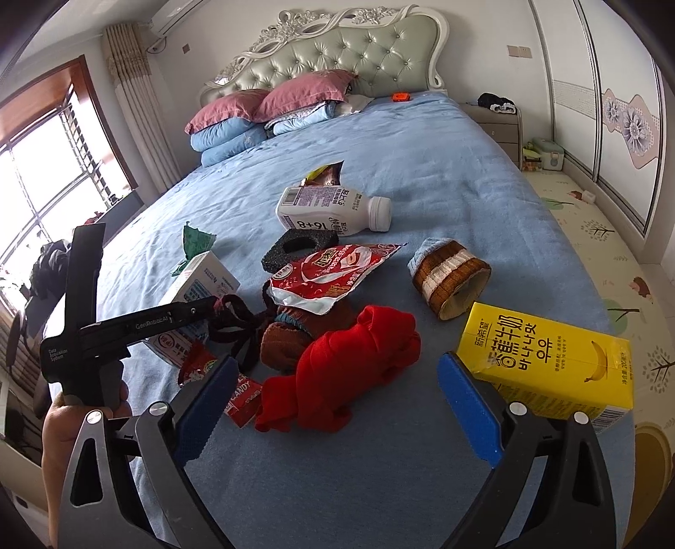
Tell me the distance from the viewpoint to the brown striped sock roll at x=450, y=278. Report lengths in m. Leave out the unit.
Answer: 0.164
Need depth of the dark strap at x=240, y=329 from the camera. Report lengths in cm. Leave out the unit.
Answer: 20.4
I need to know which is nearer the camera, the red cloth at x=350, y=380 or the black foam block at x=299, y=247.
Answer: red cloth
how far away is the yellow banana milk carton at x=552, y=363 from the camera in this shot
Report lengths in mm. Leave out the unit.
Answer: 93
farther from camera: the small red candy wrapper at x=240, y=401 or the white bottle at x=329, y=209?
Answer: white bottle
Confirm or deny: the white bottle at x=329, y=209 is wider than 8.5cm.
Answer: No
